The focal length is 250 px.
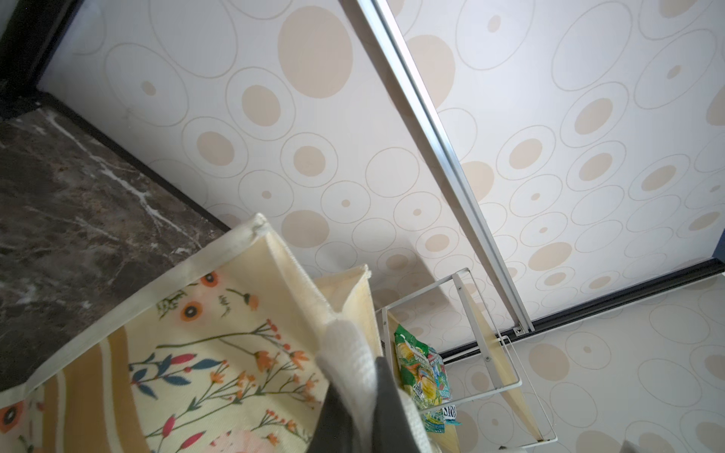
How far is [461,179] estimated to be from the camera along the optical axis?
18.13 inches

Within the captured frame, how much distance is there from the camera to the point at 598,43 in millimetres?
370

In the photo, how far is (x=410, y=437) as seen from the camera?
61mm

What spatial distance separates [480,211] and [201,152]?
1.742 feet

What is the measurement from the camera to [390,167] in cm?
48.3

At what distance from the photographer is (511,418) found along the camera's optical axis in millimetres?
787

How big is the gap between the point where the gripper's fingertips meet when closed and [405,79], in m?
0.369

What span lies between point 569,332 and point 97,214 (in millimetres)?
1190

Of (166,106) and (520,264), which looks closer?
(166,106)

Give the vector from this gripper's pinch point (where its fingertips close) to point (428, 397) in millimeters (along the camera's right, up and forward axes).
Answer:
(133, -251, 385)

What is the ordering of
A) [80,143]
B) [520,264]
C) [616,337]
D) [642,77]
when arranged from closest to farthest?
[80,143] → [642,77] → [520,264] → [616,337]

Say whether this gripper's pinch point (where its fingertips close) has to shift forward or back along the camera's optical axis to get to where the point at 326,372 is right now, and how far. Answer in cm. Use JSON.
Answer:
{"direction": "back", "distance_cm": 2.2}

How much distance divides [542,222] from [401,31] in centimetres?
50.0

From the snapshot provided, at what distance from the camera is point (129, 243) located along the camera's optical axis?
34.7 centimetres

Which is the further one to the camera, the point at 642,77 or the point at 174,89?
the point at 642,77

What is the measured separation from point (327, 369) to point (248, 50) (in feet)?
1.360

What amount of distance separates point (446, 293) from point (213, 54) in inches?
29.29

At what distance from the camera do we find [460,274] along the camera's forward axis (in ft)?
1.682

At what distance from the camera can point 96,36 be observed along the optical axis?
1.086 ft

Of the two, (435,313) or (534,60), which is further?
(435,313)

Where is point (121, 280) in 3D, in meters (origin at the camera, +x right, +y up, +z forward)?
(-0.302, -0.063, 0.321)

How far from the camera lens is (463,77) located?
39.0 centimetres

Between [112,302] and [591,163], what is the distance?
2.635ft

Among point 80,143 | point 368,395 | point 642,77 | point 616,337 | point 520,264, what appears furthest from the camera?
point 616,337

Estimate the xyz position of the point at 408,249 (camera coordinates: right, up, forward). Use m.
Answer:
(0.121, -0.053, 0.630)

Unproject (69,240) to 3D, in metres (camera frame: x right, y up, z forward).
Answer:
(-0.340, -0.015, 0.296)

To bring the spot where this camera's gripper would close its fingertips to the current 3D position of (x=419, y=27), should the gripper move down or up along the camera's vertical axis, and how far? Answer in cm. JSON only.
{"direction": "up", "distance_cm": 30.7}
